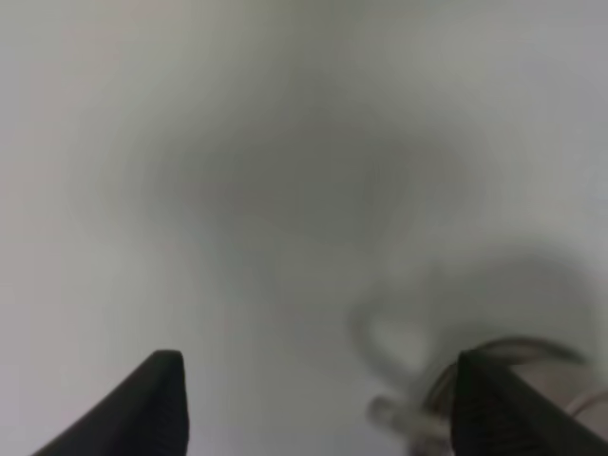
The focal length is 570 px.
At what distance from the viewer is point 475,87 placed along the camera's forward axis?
293mm

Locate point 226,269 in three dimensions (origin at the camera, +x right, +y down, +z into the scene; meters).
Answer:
(-0.039, 0.018, 0.269)

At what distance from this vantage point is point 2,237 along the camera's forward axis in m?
0.268

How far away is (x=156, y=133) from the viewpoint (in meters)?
0.280

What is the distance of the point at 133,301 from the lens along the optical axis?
266mm

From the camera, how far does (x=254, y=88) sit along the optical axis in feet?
0.941

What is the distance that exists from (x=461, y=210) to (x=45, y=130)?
8.03 inches

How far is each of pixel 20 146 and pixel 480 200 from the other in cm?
22.2

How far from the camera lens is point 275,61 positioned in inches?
11.40

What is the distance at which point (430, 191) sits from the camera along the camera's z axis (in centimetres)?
28.4

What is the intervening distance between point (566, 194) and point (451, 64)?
0.284ft

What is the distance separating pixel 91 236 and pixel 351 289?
0.407 ft

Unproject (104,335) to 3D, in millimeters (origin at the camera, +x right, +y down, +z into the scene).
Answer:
(-93, 47, 264)

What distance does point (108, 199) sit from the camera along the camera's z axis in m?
0.274

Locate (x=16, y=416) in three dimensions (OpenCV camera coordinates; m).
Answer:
(-0.130, 0.082, 0.258)

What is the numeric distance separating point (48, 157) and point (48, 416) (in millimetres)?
119

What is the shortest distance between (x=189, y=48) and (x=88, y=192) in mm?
86

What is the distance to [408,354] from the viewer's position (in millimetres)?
269
